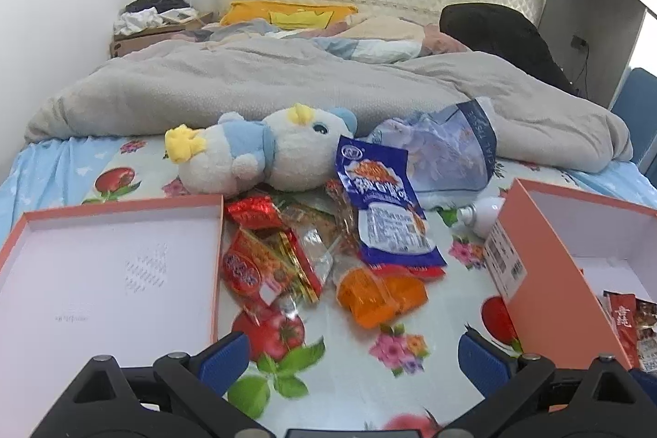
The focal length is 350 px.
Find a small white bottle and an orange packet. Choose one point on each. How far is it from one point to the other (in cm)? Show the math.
Small white bottle: pixel (482, 215), depth: about 42.2 cm
Orange packet: pixel (379, 296), depth: about 33.2 cm
Gap across the image: about 16.7 cm
Depth gap = 42.2 - 33.2 = 9.0 cm
Total distance = sqrt(gap across the image^2 + depth gap^2) = sqrt(16.7^2 + 9.0^2) = 19.0 cm
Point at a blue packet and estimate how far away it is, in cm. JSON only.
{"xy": [388, 206], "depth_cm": 40.3}
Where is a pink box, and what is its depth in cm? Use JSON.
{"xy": [554, 289], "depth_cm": 28.6}
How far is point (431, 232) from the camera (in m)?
0.432
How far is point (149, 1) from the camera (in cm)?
118.2
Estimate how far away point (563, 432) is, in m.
0.053
